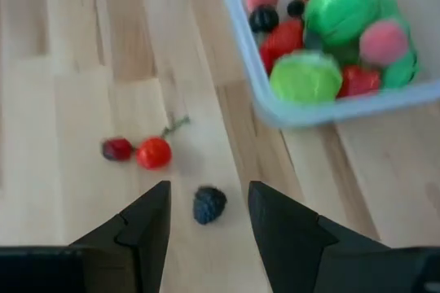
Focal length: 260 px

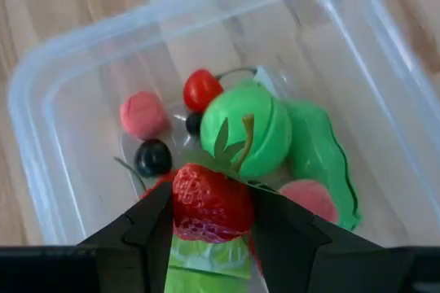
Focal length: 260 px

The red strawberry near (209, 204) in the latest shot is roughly 2.7cm across.
